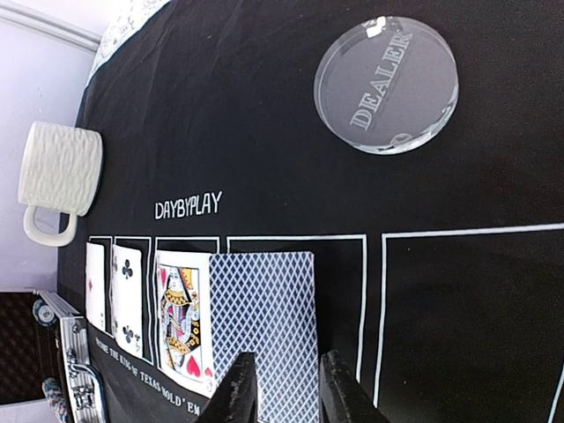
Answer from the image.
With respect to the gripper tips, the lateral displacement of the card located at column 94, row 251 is 19.2 cm left.
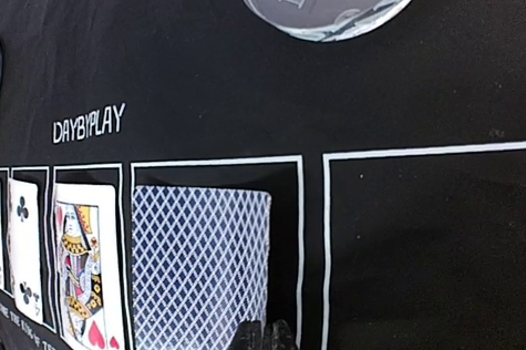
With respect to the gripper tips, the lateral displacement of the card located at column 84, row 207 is 7.6 cm left.
